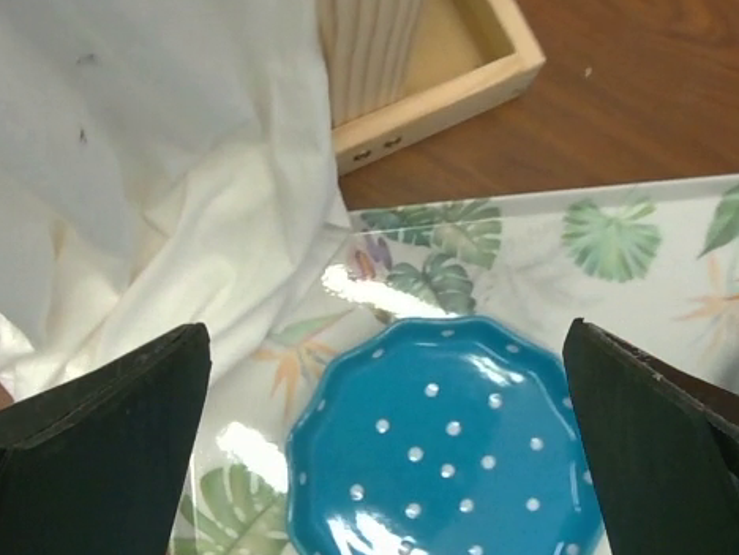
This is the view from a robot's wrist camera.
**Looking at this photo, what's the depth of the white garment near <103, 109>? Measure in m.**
It's 0.252 meters away.

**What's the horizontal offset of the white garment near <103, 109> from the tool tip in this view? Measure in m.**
That's 0.116 meters left.

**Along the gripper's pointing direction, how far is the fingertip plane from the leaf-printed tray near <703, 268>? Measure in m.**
Still 0.188 meters.

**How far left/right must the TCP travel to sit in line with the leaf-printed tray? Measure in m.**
0.217 meters right to line up with the leaf-printed tray.

